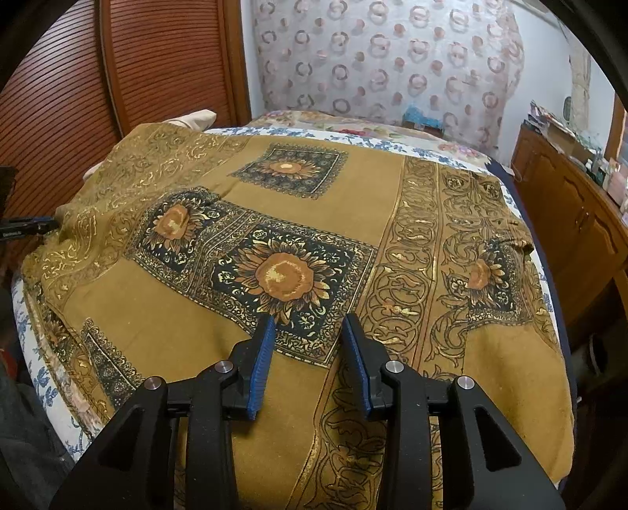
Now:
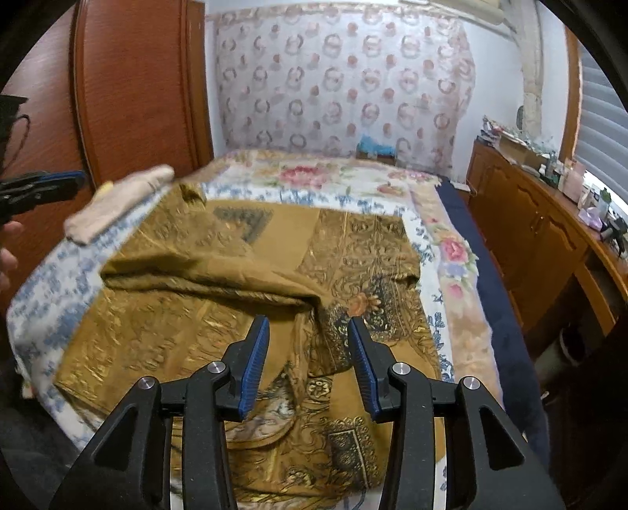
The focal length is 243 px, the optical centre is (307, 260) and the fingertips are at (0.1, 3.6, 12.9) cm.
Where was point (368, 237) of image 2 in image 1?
[465, 196]
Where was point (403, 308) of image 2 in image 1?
[525, 283]
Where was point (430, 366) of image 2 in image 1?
[559, 357]
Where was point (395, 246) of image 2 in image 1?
[497, 210]
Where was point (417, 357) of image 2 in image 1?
[545, 345]
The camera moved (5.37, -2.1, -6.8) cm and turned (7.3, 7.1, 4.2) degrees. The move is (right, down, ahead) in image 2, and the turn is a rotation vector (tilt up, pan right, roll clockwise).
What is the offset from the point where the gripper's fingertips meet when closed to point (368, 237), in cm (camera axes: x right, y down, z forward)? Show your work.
In image 1: (465, 196)
Lens distortion: too large to triangulate
Estimated depth ≈ 28.8 cm
Right of the camera ≈ 7.4 cm
Down from the camera ≈ -2.8 cm
Offset = (right, down, depth) - fingertips = (7.4, -2.8, 28.8) - (0.1, 3.6, 12.9) = (7.3, -6.4, 15.9) cm
Would the fingertips close on that exact spot? no
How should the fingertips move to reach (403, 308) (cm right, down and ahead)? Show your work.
In image 1: (525, 283)
Lens distortion: too large to triangulate
Estimated depth ≈ 20.1 cm
Right of the camera ≈ 8.5 cm
Down from the camera ≈ 4.2 cm
Offset = (right, down, depth) - fingertips = (8.5, 4.2, 20.1) - (0.1, 3.6, 12.9) = (8.4, 0.6, 7.2) cm
Would the fingertips close on that exact spot? no
